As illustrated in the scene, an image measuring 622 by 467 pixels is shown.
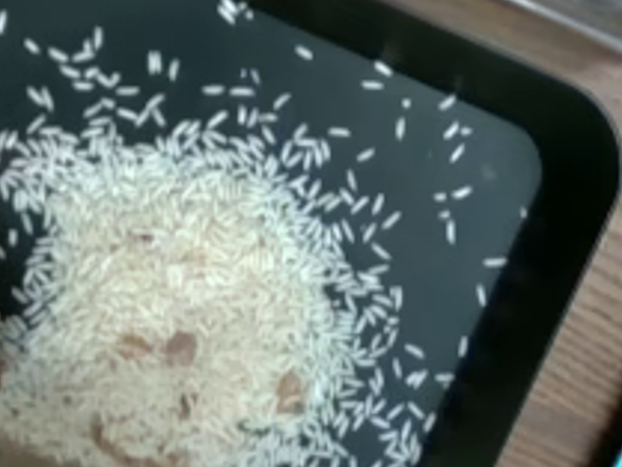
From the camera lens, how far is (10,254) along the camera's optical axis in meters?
0.290

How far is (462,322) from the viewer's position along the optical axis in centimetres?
30.0

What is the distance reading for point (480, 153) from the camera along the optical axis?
0.978 feet

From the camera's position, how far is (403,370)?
29.9 cm

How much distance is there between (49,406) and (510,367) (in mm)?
139

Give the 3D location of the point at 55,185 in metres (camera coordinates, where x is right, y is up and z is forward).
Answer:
(-0.077, 0.014, 0.290)

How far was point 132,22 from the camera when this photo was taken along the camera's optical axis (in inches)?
11.41

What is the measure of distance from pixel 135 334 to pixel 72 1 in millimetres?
101

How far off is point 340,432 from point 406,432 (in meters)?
0.021

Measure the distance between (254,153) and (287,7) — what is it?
4.4cm

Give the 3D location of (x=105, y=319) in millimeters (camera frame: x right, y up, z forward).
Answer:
(-62, -26, 290)

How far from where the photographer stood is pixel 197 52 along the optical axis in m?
0.291

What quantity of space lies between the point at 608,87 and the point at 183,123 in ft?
0.430

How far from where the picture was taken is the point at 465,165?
0.298 metres

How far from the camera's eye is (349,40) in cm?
29.1

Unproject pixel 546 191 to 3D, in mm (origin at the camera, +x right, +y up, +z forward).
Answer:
(71, 12, 296)

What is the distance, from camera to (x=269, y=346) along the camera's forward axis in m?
0.295

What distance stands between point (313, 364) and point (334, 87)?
0.276ft
